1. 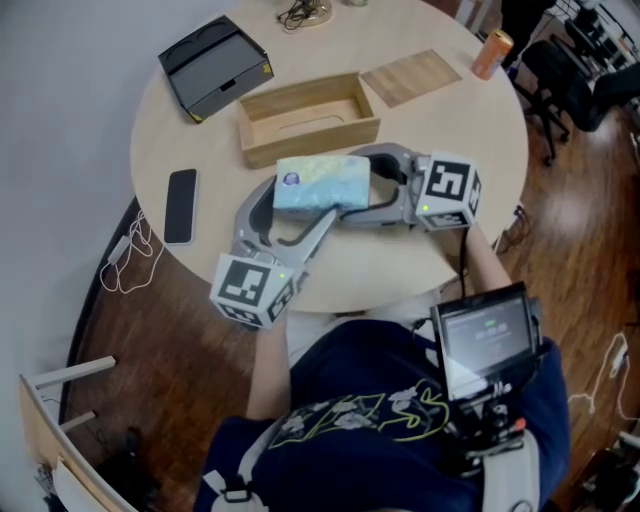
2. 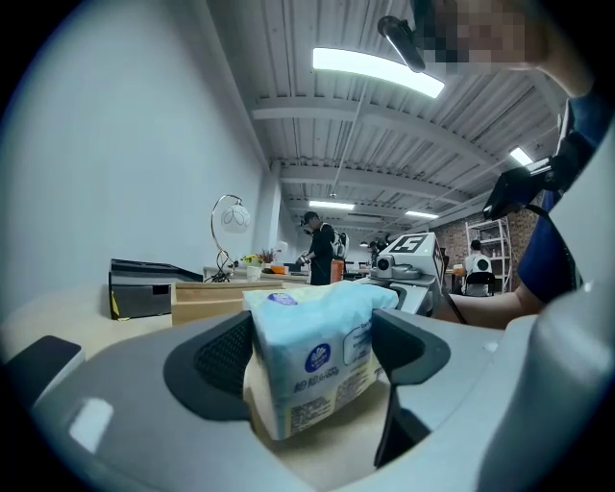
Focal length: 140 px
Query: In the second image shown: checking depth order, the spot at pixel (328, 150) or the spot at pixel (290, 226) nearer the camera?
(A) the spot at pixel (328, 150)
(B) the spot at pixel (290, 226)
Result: (A)
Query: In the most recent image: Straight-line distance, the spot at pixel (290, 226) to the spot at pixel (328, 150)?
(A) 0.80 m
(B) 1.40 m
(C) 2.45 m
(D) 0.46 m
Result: (C)
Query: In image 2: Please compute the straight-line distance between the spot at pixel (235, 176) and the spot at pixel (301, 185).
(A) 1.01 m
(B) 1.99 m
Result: (B)
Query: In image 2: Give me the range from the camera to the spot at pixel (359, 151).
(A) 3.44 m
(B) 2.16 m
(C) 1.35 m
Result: (B)
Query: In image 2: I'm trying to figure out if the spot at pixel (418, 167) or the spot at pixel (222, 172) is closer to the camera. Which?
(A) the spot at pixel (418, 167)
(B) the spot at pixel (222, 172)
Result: (B)
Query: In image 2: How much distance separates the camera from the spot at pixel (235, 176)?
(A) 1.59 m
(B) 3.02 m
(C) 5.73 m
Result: (A)
